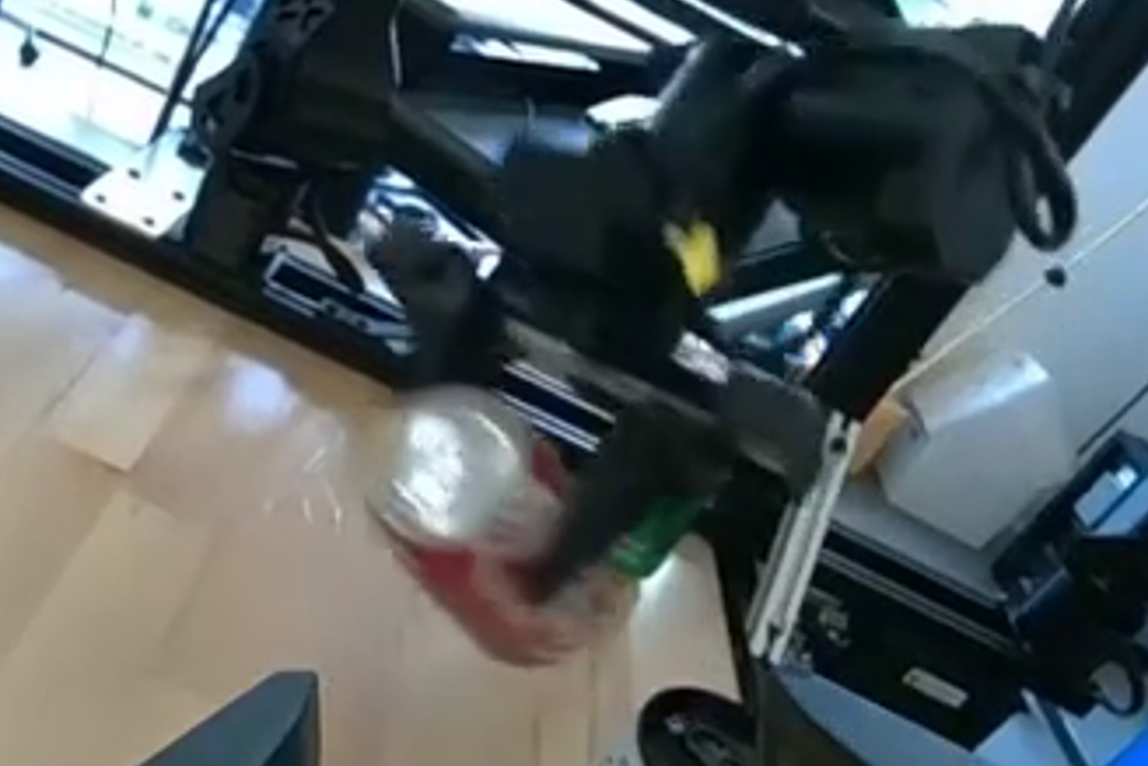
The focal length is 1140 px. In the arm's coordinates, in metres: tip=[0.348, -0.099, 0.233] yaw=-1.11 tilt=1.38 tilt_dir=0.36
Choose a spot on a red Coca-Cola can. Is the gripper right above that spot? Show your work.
Red Coca-Cola can: at (470, 484)
Spot straight below the gripper: below the image
Error right in the image ~ 0.055 m
Error up in the image ~ 0.237 m
Image right, in the arm's axes = (cos(yaw), sin(yaw)) = (cos(-1.11), sin(-1.11)) = (0.445, -0.896)
Image up, in the arm's axes = (-sin(yaw), cos(yaw)) = (0.896, 0.445)
Move = error right * image right + error up * image up = 0.055 * (0.445, -0.896) + 0.237 * (0.896, 0.445) = (0.237, 0.056) m
Goal = tip + move = (0.348, -0.099) + (0.237, 0.056) = (0.585, -0.043) m
Length of the move = sqrt(0.237**2 + 0.056**2) = 0.244 m
Lined up (within 0.02 m)? 0.244 >= 0.02, so no
